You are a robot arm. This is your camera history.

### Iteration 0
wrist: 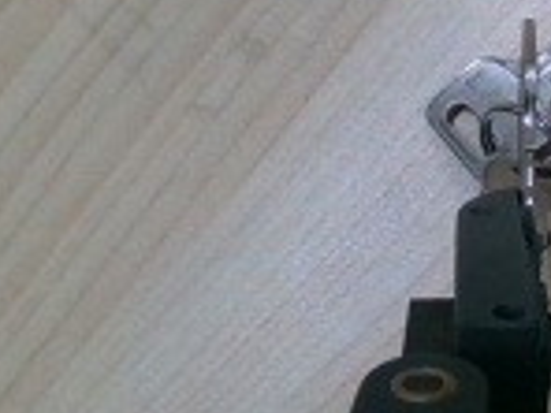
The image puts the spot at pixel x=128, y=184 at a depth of 180 millimeters.
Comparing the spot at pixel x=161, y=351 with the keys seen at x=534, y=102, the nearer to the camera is the keys seen at x=534, y=102.
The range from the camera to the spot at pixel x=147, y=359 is 177 millimeters.

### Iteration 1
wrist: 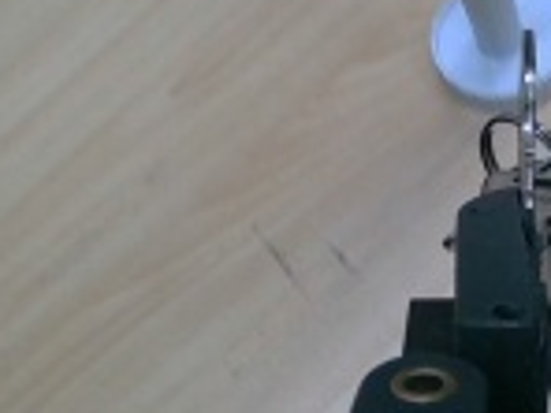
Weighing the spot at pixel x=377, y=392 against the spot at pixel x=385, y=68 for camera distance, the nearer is the spot at pixel x=377, y=392.
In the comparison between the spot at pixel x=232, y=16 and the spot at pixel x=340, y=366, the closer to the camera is the spot at pixel x=340, y=366.
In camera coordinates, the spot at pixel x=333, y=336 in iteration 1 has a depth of 329 millimeters.

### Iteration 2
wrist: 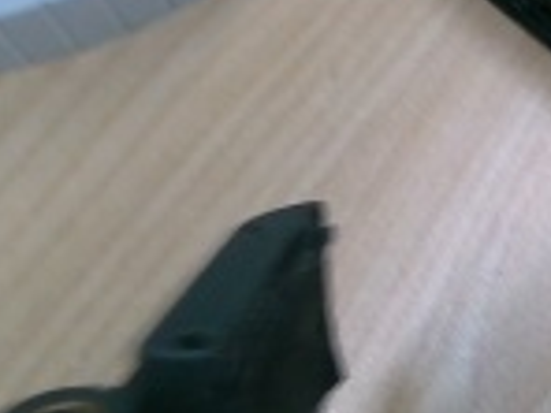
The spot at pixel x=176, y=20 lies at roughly 177 millimeters from the camera.

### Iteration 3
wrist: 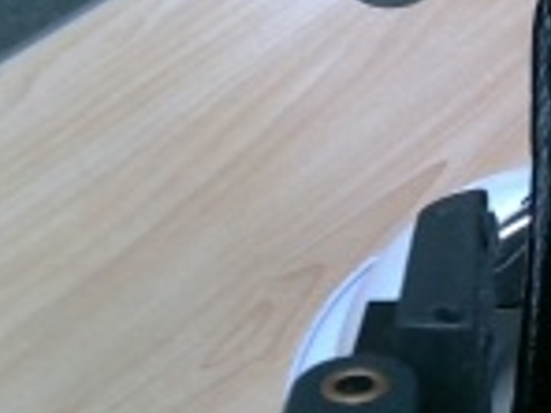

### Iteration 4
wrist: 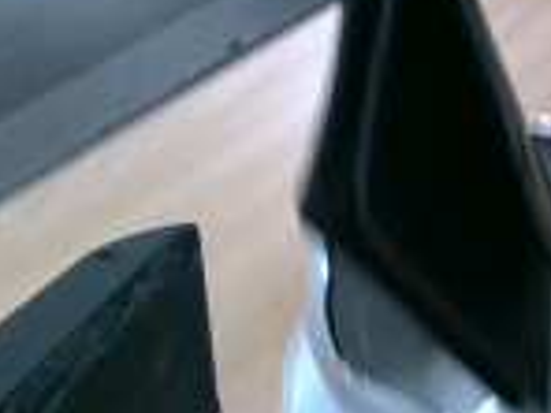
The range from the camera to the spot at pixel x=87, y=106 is 1624 millimeters.
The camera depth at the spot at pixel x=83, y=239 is 480 millimeters.
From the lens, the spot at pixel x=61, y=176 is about 523 millimeters away.
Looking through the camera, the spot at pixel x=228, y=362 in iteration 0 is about 171 millimeters away.
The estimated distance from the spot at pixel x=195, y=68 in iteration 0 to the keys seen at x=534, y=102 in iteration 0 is 71 millimeters.
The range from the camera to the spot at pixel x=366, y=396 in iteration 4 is 257 millimeters.
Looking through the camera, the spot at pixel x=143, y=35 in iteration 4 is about 1750 millimeters away.
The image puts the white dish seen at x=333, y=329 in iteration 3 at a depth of 310 millimeters.
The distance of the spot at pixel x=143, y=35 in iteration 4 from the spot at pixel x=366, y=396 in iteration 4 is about 1573 millimeters.
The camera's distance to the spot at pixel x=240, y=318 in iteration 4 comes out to 409 millimeters.
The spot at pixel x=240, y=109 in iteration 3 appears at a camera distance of 385 millimeters.
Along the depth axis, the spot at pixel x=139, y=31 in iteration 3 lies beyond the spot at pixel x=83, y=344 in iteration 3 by 79 millimeters.
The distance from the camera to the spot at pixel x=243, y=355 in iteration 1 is 342 millimeters.
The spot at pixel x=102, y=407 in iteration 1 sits 360 millimeters from the camera.
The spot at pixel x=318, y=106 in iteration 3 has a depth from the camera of 378 millimeters.
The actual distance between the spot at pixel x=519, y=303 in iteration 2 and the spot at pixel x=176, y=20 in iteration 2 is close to 92 millimeters.
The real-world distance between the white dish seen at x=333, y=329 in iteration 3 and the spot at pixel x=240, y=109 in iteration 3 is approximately 123 millimeters.
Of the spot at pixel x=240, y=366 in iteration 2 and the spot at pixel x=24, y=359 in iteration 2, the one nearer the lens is the spot at pixel x=240, y=366 in iteration 2.
